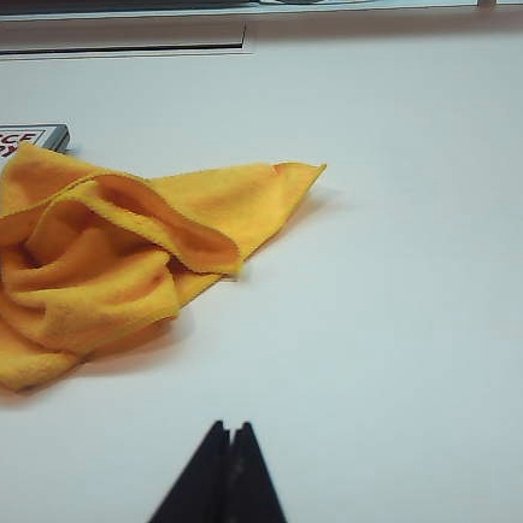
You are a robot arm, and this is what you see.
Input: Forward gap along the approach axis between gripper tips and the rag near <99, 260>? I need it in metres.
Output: 0.172 m
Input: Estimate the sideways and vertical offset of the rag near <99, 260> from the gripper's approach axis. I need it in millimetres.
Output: left: 92 mm, then down: 81 mm
